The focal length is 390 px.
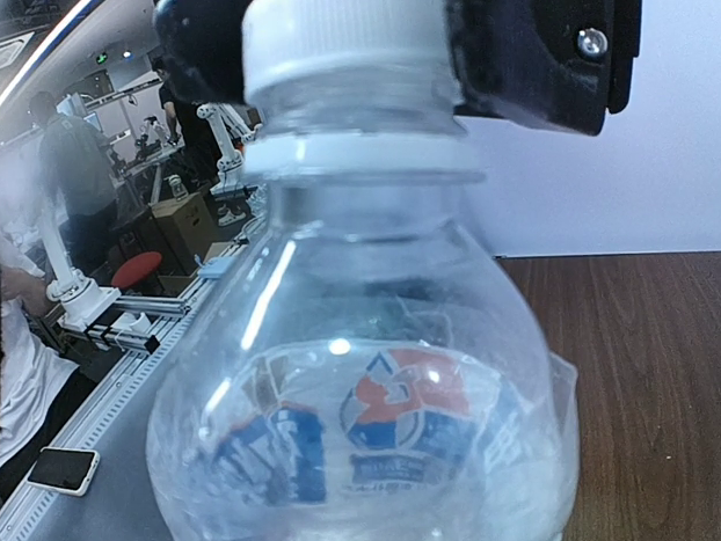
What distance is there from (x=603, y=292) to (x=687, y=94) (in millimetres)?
340

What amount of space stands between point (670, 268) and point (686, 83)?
0.942 feet

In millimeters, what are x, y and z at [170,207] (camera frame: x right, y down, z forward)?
(-1405, -462, 2663)

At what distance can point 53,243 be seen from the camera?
29.35 inches

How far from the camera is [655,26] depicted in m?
0.371

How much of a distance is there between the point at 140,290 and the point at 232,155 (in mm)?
964

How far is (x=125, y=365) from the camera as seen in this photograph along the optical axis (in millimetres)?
655

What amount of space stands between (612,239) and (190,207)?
2.812 meters

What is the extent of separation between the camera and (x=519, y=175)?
0.579 meters

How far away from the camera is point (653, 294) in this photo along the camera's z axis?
450 mm

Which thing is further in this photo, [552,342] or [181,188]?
[181,188]

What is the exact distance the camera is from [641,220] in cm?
53.8

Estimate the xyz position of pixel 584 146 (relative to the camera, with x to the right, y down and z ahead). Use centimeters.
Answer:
(34.3, -19.0, 51.4)

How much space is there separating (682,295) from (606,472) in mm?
303

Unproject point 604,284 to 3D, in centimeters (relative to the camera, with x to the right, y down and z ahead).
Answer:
(36.0, 2.1, 50.4)

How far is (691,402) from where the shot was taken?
0.997 ft

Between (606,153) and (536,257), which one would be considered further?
(536,257)

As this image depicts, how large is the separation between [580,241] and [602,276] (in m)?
0.100

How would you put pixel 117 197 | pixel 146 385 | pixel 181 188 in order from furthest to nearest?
pixel 181 188 > pixel 117 197 > pixel 146 385

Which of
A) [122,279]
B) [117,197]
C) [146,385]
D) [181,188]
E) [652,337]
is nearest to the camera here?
[652,337]

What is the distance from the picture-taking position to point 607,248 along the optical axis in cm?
58.8

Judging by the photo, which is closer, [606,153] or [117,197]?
[606,153]

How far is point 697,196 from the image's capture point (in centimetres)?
47.5
